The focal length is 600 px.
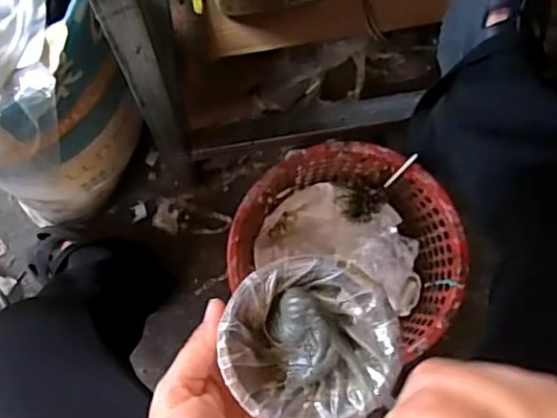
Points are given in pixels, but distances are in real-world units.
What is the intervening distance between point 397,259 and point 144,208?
0.439 meters

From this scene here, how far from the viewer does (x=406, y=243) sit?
0.816 m

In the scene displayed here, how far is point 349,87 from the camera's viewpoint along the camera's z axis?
1059mm

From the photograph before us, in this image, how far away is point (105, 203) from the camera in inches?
39.12

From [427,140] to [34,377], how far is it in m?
0.566

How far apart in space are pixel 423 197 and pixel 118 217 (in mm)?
499

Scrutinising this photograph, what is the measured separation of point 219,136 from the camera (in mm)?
846

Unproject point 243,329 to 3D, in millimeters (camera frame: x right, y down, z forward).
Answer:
(-17, 58, 282)

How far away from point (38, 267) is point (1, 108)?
14.18 inches

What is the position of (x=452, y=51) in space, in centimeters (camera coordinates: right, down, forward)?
(20.9, -19.2, 83.9)

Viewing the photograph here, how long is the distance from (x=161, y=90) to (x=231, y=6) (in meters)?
0.351

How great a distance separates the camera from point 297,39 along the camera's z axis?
97.5cm

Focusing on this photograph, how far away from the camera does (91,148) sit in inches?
32.27

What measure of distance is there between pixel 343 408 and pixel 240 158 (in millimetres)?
770

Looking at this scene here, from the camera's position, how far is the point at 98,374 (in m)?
0.510

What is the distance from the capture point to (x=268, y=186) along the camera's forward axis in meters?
0.772

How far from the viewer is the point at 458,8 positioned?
83.2 cm

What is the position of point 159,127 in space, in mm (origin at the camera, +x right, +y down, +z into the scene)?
(-145, -95, 717)
